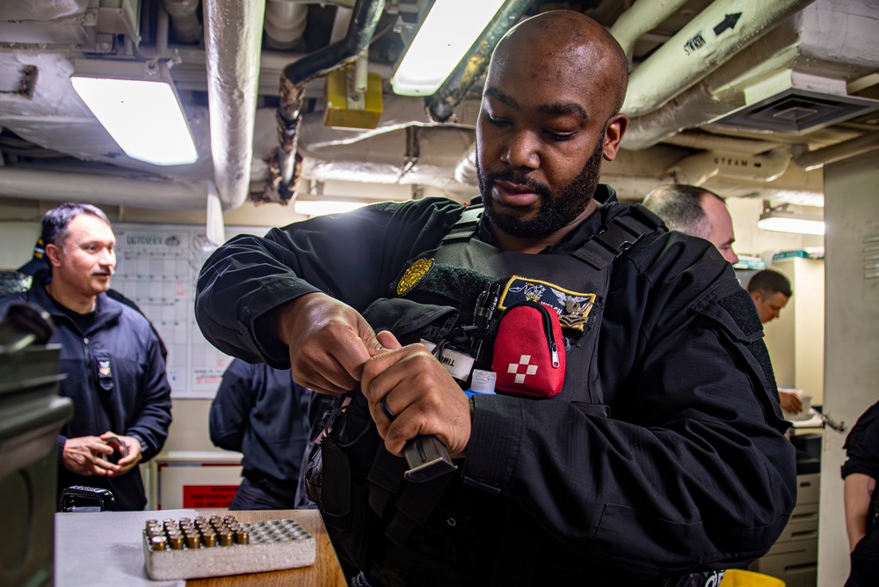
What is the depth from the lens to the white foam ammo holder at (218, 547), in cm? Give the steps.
Edges: (143, 552), (314, 536)
Physical size across the line of sight ~ 25.5 cm
Apparent size = sqrt((314 - 143)**2 + (552 - 536)**2) = 172 px
Focal length ~ 650 px
Distance from the camera = focal length * physical size / apparent size = 650 * 25.5 / 172 = 96.4 cm
